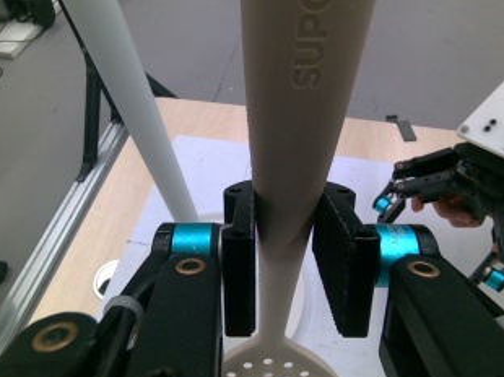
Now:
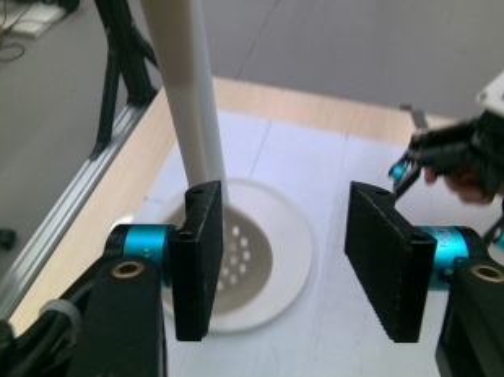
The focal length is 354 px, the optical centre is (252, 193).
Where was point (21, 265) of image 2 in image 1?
[16, 297]
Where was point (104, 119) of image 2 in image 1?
[89, 139]
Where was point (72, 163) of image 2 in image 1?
[59, 188]
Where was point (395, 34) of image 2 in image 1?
[378, 27]
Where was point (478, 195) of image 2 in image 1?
[468, 220]
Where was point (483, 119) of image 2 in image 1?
[467, 150]
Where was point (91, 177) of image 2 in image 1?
[81, 199]
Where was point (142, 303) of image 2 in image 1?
on the gripper
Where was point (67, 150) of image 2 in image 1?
[53, 173]
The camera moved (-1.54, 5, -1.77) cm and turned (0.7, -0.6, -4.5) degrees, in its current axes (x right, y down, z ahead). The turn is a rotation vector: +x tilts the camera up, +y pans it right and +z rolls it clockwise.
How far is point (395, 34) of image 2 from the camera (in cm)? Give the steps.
Same point in image 1: (378, 27)
Lens distortion: small
With the camera's turn undone = (378, 27) rotated by (-0.7, 0.6, 4.5) degrees = (394, 42)
Disparity in y = 42 - 34 = 8 px, too small to triangulate
Depth by eye ~ 181.6 cm
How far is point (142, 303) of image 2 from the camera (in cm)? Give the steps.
Same point in image 1: it moves with the camera, so can't triangulate
Depth by eye ~ 6.1 cm
